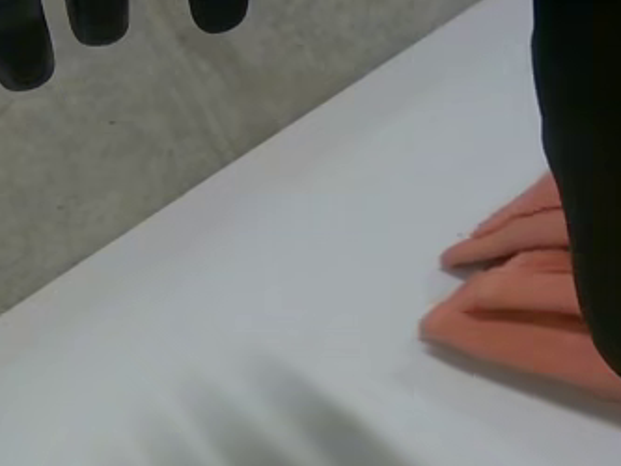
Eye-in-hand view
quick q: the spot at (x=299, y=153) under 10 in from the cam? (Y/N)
N

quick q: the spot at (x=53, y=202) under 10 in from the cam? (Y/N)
N

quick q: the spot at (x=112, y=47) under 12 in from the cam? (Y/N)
N

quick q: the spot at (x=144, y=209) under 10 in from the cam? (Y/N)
N

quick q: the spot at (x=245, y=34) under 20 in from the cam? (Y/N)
N

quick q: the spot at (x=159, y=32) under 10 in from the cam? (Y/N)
N

